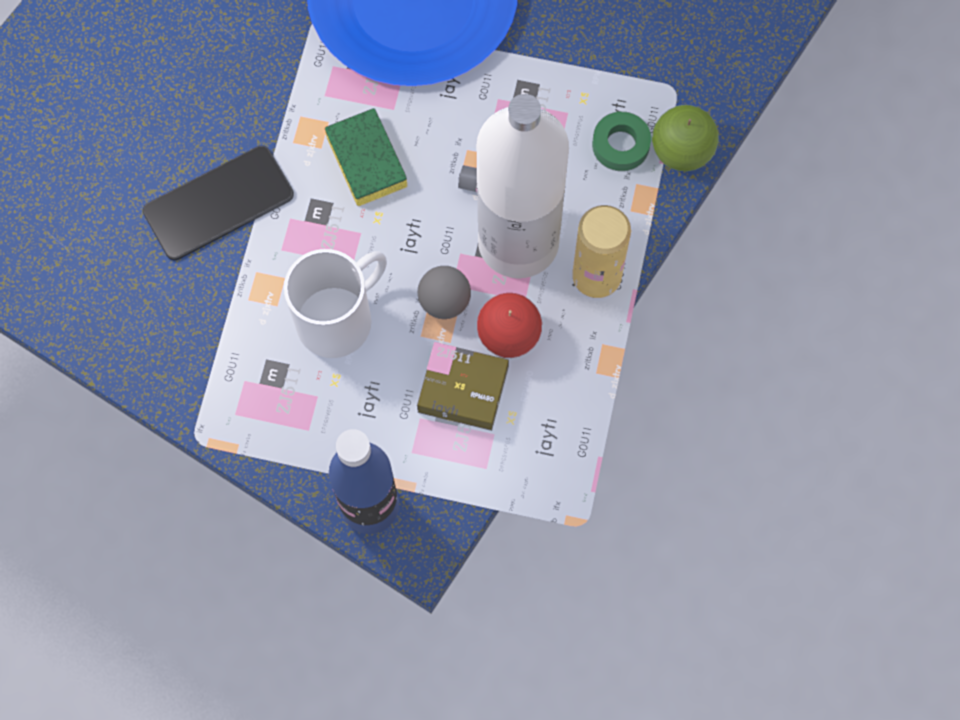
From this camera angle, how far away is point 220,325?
1.780m

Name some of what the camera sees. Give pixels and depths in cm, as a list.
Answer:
- sponge (366, 157): 181.2 cm
- can (601, 251): 166.2 cm

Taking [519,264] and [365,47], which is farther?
[365,47]

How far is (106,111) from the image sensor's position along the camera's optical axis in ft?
6.102

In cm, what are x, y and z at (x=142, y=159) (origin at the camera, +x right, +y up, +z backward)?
(-37.1, 22.1, -184.1)

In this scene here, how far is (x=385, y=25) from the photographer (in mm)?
1887

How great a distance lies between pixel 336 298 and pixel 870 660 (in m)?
1.069

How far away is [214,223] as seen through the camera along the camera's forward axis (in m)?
1.807

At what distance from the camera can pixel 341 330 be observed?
1.694 metres

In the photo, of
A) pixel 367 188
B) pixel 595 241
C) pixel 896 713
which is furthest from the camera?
pixel 896 713

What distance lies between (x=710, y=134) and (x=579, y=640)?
909 millimetres

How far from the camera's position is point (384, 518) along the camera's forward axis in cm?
166.7

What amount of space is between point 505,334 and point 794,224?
1.036 meters

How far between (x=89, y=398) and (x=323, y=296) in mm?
871

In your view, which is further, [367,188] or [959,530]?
[959,530]

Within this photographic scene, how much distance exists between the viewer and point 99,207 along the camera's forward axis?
1823 mm

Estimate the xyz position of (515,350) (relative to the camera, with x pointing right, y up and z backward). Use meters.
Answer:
(0.037, 0.010, -1.723)

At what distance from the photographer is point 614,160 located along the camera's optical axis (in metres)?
1.817
